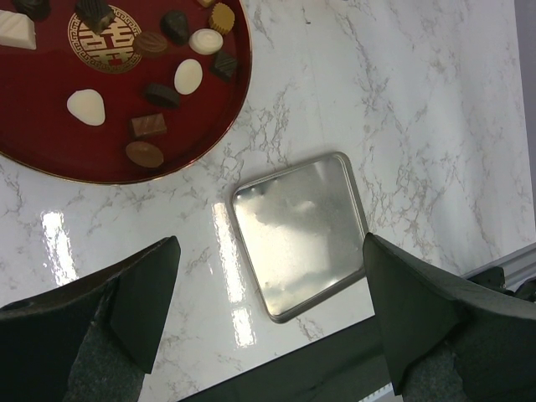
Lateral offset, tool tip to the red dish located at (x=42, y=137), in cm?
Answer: left 21.8
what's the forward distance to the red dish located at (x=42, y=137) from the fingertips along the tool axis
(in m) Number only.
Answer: 0.164
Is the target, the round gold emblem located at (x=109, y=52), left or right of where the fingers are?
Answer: left
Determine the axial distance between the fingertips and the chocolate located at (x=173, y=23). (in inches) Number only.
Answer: 11.3
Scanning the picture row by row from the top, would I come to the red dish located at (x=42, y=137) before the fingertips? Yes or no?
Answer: yes
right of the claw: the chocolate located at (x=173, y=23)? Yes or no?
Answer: no
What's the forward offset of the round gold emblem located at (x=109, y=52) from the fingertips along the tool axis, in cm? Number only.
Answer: 25.1
